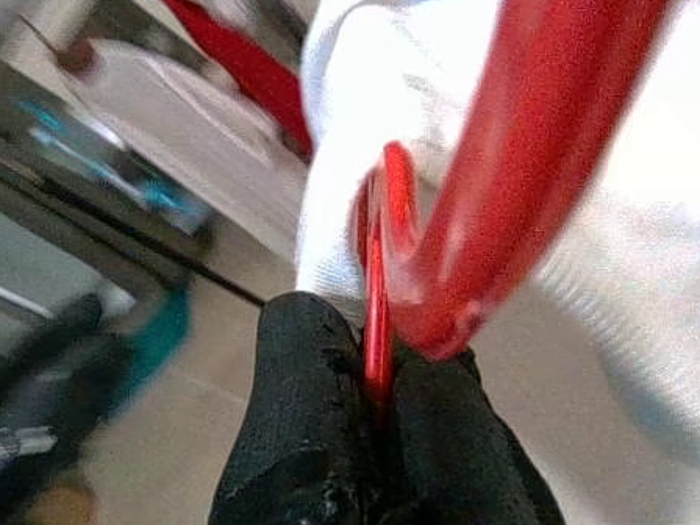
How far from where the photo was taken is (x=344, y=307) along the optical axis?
0.096m

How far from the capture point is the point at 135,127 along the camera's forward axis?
1079 mm

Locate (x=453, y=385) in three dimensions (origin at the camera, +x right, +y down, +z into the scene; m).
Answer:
(0.011, 0.013, 0.070)

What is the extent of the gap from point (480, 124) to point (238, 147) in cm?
97.6

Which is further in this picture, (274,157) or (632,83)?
(274,157)

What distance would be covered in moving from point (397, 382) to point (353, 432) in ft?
0.035

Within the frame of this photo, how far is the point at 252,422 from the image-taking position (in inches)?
2.64

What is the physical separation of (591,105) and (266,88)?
2.824 feet

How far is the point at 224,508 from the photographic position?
6.0 cm

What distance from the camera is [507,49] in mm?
62

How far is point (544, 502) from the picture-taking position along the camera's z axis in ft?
0.210

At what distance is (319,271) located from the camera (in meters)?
0.099

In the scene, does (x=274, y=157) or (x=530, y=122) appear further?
(x=274, y=157)

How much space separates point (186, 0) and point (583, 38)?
2.998ft

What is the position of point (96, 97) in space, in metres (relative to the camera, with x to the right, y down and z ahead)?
(-0.418, -0.271, 1.019)

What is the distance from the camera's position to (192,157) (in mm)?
1123

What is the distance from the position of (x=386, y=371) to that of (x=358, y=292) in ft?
0.078

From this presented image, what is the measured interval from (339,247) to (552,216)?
0.127 feet

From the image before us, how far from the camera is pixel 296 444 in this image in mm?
60

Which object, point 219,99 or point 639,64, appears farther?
point 219,99

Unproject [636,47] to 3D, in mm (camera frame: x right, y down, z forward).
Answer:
(26, -20, 60)
